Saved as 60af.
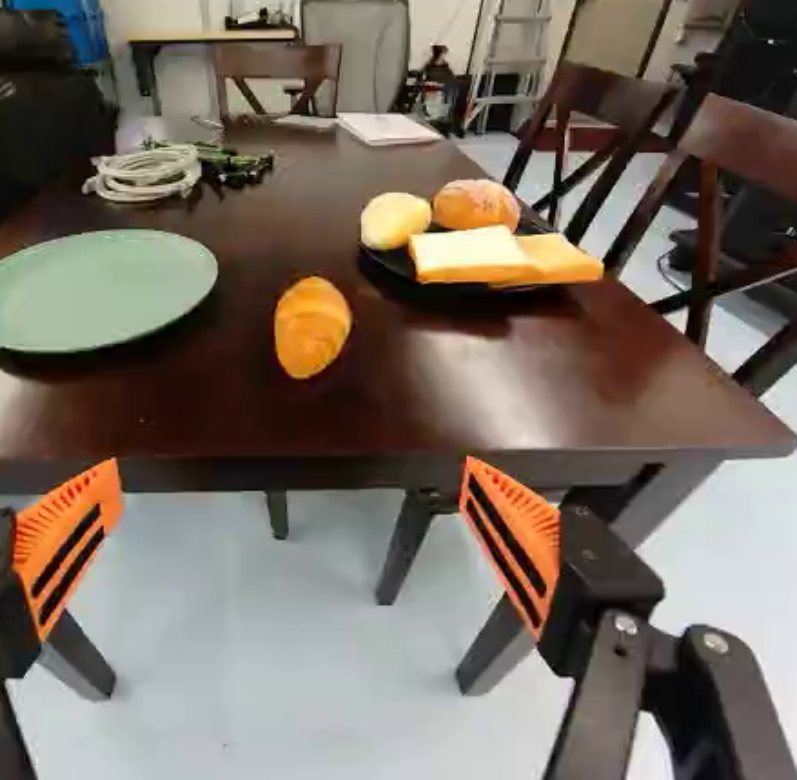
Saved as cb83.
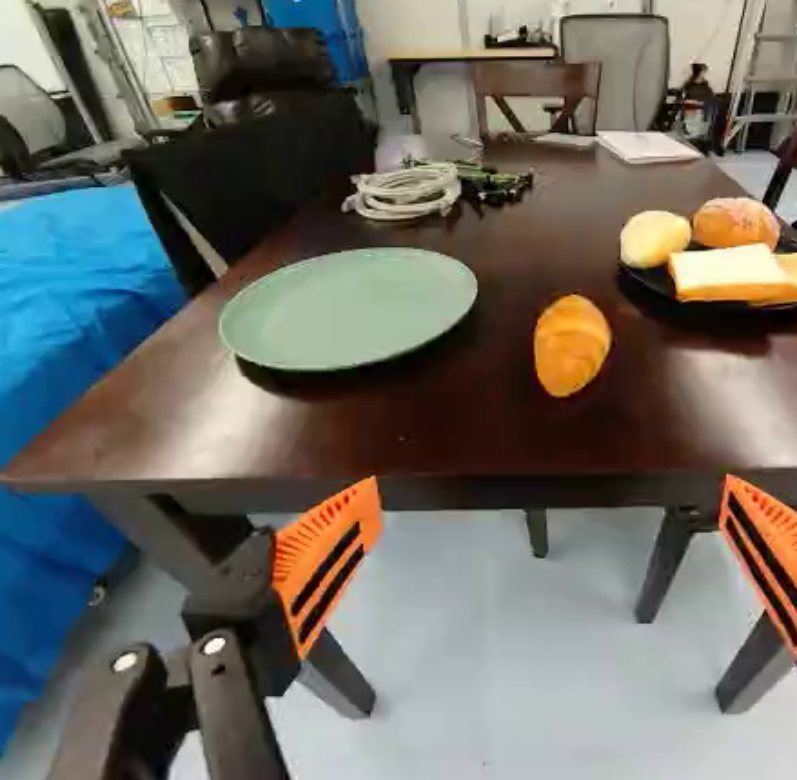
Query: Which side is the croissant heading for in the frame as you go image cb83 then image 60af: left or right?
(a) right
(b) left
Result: b
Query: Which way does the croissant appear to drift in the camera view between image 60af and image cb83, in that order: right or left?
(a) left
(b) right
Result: b
